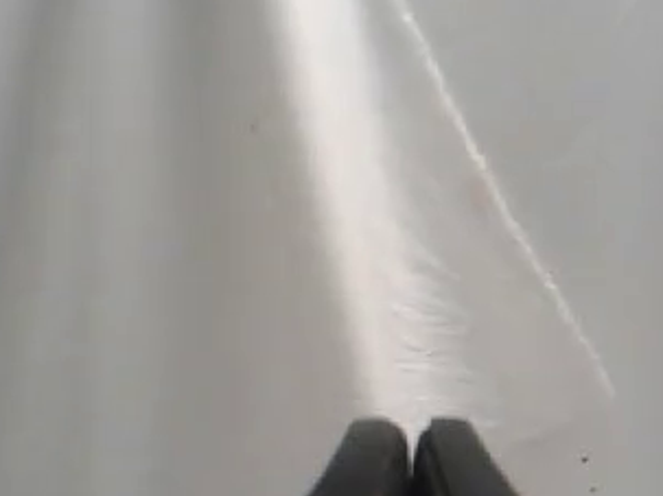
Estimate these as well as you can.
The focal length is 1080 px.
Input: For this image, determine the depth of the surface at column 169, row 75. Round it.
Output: Looks like 74 cm.
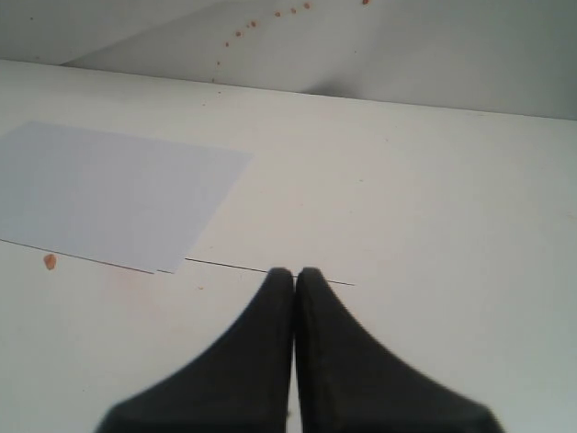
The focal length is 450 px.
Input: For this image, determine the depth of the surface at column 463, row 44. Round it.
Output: Looks like 61 cm.
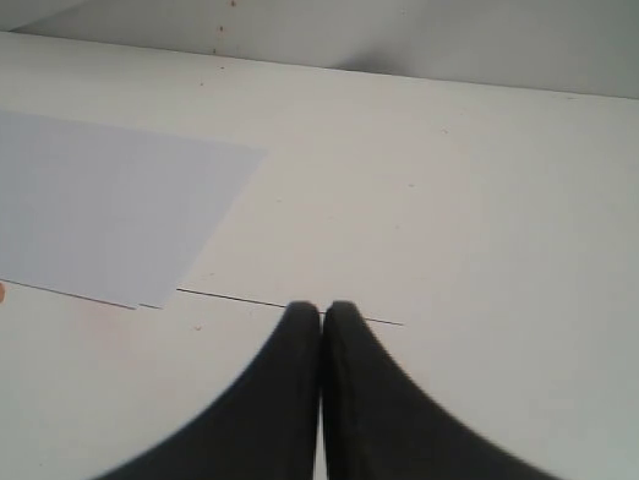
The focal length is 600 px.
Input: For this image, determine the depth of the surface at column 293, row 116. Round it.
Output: Looks like 60 cm.
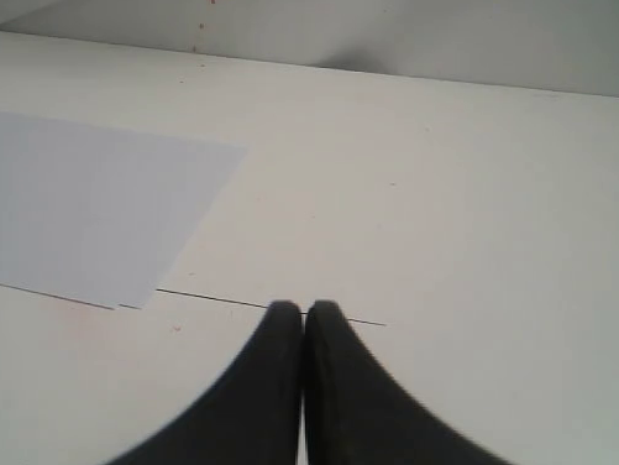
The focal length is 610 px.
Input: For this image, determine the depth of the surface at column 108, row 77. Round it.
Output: Looks like 66 cm.
